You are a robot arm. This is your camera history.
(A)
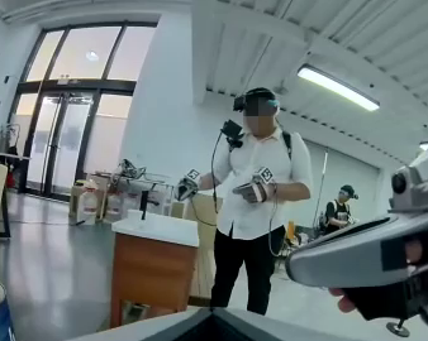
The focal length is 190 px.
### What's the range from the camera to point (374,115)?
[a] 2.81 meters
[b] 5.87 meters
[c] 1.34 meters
a

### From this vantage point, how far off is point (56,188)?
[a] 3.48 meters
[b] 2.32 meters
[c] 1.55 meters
a

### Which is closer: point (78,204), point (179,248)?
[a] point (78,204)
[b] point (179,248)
b

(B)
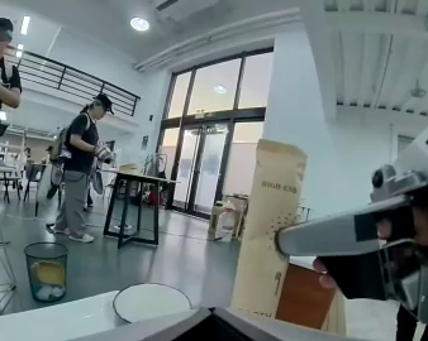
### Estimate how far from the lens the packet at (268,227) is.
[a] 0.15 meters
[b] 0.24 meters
a

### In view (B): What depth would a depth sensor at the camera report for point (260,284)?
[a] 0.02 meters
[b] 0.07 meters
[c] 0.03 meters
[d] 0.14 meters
d

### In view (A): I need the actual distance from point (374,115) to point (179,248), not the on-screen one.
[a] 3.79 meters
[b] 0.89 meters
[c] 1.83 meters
a

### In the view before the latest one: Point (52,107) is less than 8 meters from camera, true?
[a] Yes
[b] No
a

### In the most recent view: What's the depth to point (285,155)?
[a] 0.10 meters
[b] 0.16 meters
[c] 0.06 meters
b

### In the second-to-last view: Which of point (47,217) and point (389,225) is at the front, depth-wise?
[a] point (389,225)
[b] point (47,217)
a

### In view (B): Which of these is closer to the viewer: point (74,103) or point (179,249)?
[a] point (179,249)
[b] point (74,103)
a

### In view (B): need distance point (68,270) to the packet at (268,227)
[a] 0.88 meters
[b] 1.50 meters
b

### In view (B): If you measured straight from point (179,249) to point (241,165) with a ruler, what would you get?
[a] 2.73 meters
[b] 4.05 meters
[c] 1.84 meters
a

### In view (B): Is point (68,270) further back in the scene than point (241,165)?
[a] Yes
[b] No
b

